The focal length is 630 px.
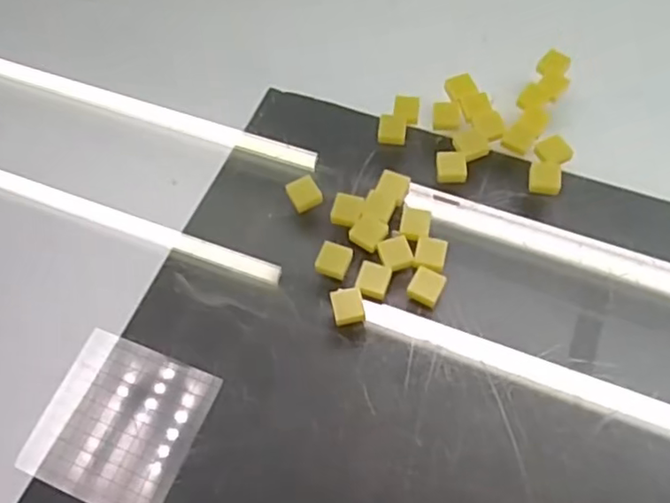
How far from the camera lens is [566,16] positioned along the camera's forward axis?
1136mm

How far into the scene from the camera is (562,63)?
256mm

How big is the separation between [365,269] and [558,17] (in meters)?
1.095

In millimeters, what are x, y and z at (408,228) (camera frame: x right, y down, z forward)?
(26, -8, 222)

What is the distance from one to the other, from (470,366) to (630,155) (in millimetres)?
551

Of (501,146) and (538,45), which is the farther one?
(538,45)

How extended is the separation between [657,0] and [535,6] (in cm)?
20.0

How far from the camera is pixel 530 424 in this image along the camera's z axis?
0.853m

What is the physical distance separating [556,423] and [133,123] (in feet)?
2.760

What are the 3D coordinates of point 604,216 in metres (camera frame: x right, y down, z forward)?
(0.473, -0.062, 1.113)

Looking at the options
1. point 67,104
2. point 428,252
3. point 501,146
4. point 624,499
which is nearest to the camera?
point 428,252

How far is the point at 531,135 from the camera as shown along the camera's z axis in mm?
241

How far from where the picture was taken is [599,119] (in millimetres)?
1162

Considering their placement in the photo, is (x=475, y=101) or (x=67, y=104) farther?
(x=67, y=104)

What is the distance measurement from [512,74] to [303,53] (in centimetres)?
41.4

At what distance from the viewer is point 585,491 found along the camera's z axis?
2.694ft

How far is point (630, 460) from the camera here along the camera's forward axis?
814 millimetres

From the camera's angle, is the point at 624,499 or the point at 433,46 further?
the point at 433,46

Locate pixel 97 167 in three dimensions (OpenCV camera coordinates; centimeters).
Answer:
(-41.0, -14.5, 108.7)

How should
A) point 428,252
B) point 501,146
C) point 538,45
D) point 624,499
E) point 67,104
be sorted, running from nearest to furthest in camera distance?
point 428,252
point 501,146
point 624,499
point 67,104
point 538,45

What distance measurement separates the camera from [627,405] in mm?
827

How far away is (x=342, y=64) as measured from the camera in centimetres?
127.6

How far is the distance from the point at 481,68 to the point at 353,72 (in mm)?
256
